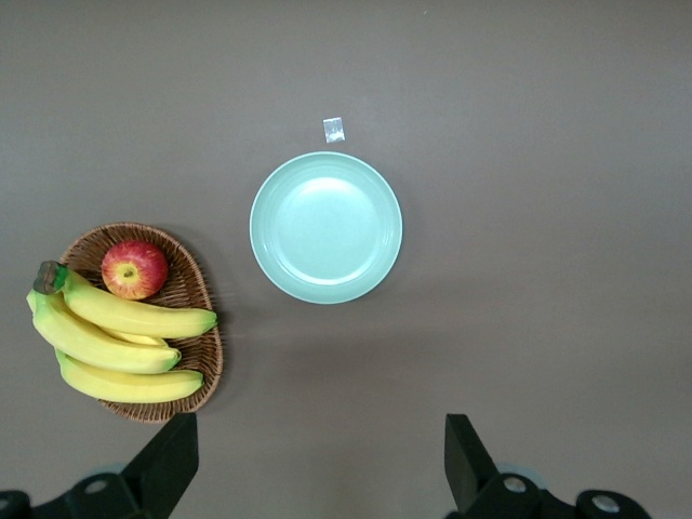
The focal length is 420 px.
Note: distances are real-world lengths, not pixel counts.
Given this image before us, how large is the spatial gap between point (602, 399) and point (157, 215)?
67.8cm

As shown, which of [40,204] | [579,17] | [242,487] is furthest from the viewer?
[242,487]

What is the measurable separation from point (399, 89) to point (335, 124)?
9.4 cm

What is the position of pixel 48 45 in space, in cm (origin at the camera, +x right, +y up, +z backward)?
(-38.7, 28.1, -53.5)

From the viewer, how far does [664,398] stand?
23.48 inches

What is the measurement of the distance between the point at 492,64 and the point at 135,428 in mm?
709

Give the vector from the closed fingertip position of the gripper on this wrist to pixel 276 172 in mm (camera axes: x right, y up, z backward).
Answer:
(-83, 179, -368)

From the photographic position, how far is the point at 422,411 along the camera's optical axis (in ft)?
1.980

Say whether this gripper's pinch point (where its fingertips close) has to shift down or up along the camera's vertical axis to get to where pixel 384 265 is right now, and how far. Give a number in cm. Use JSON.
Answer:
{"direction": "up", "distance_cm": 6.1}

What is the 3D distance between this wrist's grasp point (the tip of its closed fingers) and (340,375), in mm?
443

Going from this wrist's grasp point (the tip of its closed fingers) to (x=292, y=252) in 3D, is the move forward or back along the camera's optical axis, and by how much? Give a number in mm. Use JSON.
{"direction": "forward", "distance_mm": 401}

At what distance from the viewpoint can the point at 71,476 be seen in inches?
24.68

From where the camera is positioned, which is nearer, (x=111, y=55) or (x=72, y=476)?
(x=111, y=55)

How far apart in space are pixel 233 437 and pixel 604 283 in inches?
22.52

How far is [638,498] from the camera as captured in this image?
619 millimetres

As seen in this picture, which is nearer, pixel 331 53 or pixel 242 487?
pixel 331 53

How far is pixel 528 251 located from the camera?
0.567 m

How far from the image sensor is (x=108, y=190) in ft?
1.843

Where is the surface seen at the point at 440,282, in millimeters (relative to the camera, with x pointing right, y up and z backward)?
(125, -26, -575)

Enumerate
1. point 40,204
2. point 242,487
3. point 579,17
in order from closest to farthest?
point 579,17, point 40,204, point 242,487

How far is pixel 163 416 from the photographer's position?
0.580 m

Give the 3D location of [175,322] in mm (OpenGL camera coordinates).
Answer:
(-220, -74, -528)

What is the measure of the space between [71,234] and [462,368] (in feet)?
1.882

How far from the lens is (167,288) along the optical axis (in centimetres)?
57.0

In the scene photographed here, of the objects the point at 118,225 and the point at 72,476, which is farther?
the point at 72,476

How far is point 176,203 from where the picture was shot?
563 mm

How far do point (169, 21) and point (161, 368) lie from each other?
0.441 m
